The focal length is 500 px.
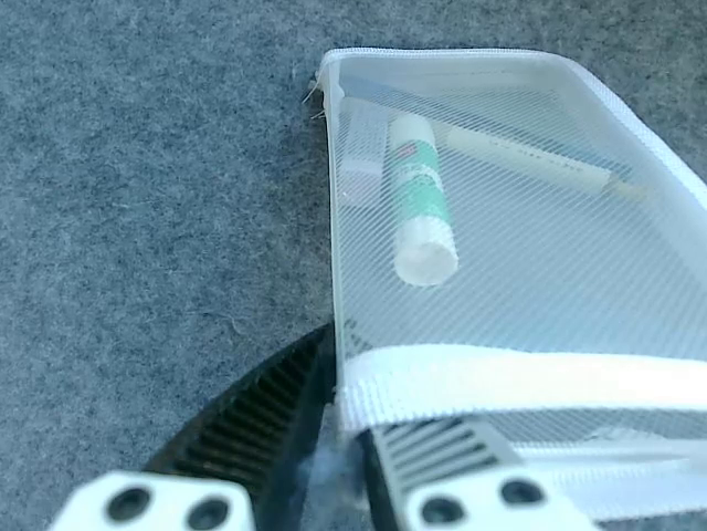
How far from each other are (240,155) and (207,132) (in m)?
0.021

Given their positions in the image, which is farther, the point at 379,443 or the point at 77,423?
the point at 77,423

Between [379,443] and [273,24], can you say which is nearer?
[379,443]

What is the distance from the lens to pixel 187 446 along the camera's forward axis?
89mm

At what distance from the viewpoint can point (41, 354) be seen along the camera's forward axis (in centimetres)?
23.9

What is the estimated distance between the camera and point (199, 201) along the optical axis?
0.249 m

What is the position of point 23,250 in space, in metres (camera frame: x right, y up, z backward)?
(-0.159, 0.010, -0.244)

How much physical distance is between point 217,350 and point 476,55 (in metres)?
0.187

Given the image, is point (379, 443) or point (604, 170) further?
point (604, 170)

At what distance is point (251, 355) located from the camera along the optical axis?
241 mm

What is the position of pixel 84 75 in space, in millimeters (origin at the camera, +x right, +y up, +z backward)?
(-135, 98, -254)

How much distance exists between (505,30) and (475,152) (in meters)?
0.094

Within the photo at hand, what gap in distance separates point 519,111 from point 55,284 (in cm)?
23.7

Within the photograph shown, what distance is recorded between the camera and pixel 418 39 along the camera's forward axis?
0.859ft

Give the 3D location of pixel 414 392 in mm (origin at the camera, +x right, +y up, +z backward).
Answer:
(13, -25, -100)

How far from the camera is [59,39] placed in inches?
10.06

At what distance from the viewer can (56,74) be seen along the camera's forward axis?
253 millimetres

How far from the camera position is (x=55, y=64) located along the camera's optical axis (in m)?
0.254

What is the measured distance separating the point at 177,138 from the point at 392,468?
0.707ft

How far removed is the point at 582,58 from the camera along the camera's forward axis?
265mm

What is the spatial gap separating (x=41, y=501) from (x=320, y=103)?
23.5cm
